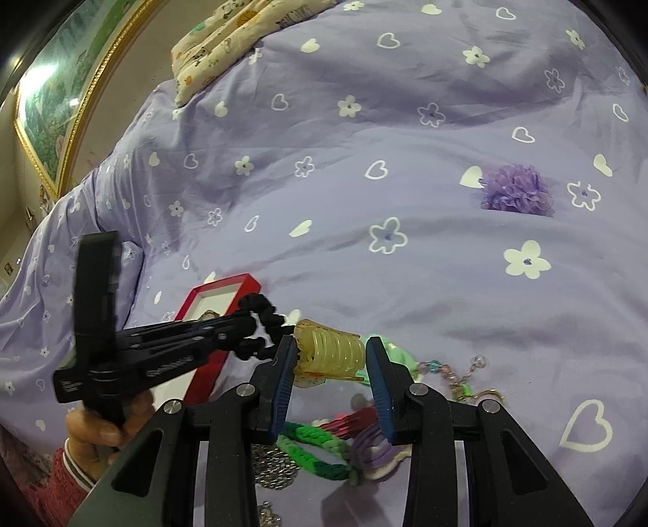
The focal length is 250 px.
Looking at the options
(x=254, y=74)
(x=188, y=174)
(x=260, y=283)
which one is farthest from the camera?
(x=188, y=174)

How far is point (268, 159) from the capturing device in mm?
452

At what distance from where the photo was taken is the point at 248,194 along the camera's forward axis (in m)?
0.485

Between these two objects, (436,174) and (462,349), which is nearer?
(462,349)

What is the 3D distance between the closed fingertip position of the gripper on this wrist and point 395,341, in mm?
77

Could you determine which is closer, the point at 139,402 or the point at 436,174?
the point at 139,402

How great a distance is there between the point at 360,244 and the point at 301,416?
0.188 m

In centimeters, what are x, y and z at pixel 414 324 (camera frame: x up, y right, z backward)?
(-3.7, 6.6, -18.6)

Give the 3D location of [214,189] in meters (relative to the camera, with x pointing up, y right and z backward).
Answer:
(0.199, -0.260, -0.496)

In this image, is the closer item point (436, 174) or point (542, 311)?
point (542, 311)

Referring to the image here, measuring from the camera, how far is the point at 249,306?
21.1 centimetres

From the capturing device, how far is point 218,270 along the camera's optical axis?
17.92 inches

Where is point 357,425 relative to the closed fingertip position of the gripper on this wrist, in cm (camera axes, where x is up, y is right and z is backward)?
(-6.6, 1.8, -2.2)

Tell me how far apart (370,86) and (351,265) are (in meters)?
0.312

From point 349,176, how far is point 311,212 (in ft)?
0.276

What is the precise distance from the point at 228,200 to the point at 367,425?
51.5cm

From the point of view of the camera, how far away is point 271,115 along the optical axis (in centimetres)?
41.3

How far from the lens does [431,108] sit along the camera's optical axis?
29.9 centimetres

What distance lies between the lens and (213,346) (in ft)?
0.525

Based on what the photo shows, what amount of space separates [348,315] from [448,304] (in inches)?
3.58

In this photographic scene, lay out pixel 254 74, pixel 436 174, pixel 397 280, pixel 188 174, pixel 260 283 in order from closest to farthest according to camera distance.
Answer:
1. pixel 397 280
2. pixel 436 174
3. pixel 260 283
4. pixel 254 74
5. pixel 188 174

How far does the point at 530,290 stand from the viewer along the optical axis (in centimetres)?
14.2

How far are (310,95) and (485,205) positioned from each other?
36.7 centimetres

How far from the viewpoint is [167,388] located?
319 mm

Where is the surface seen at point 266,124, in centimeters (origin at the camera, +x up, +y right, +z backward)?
(30.8, -12.7, -42.3)

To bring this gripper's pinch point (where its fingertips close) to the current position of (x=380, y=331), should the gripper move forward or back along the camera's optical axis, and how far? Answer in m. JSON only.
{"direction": "forward", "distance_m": 0.069}

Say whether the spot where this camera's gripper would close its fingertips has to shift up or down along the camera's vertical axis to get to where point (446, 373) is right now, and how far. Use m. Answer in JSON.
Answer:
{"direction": "down", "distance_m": 0.029}
